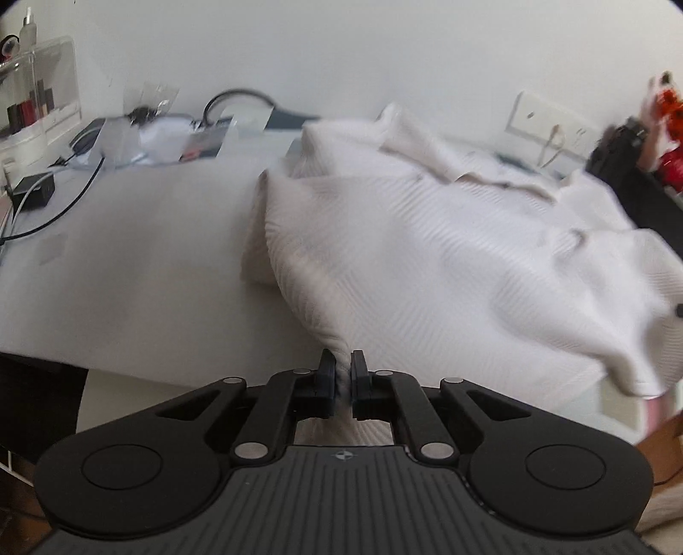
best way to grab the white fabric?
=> pinch a fold or edge gently
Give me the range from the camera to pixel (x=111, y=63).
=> Approximately 385 millimetres.
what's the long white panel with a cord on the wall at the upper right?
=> a power outlet panel
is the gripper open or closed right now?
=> The gripper is closed, with its fingertips pinching the white fabric.
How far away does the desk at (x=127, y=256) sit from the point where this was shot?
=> Approximately 252 millimetres.
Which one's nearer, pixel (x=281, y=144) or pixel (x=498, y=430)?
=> Pixel (x=498, y=430).
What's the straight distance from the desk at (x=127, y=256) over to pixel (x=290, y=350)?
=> Approximately 184 millimetres.
